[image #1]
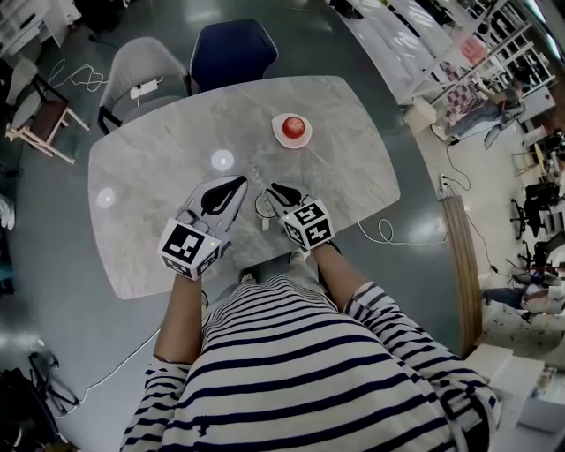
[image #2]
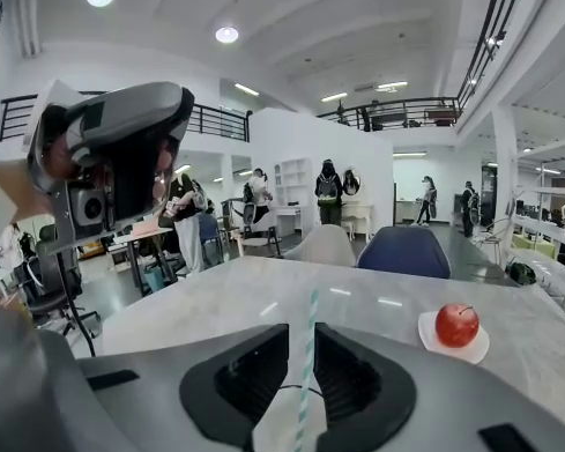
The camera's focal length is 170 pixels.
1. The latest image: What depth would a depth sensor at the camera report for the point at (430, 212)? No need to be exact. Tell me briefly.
399 cm or so.
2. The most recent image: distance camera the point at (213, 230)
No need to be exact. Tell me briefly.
299 cm.
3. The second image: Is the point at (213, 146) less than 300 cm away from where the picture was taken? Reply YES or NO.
NO
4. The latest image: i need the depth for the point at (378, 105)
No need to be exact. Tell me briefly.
397 cm from the camera.
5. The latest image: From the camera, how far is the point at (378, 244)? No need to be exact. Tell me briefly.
Roughly 76 cm from the viewpoint.
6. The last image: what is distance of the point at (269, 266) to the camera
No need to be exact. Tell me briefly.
69 cm.
